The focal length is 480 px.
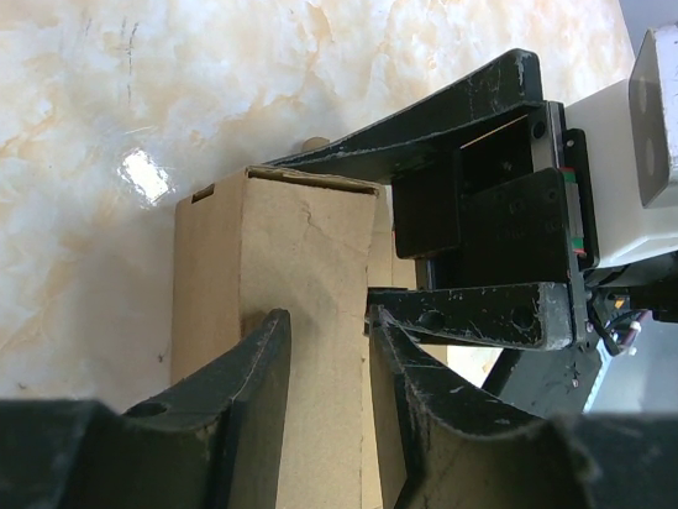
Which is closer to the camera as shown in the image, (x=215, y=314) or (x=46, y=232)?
(x=215, y=314)

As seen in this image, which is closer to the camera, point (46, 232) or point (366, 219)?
point (366, 219)

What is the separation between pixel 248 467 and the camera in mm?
74

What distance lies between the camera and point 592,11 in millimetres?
508

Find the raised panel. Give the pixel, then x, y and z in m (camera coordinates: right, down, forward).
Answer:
(306, 240), at (-0.011, -0.005, 0.156)

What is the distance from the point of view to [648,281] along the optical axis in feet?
0.797

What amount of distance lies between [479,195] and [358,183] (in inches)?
2.25

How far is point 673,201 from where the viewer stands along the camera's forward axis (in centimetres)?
14.0

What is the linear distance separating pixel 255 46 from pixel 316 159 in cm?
9.1

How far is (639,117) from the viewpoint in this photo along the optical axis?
14.4 centimetres

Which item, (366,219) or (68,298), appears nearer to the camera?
(366,219)

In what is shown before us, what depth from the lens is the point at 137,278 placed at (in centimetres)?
20.8

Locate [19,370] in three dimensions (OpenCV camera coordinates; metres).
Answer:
(-0.123, 0.044, 0.179)

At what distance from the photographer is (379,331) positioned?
12.1cm

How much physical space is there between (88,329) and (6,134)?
8.2 centimetres

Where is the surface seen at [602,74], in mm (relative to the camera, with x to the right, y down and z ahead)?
(281, -192, 521)

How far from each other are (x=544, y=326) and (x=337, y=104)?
183mm

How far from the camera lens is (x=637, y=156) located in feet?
0.491
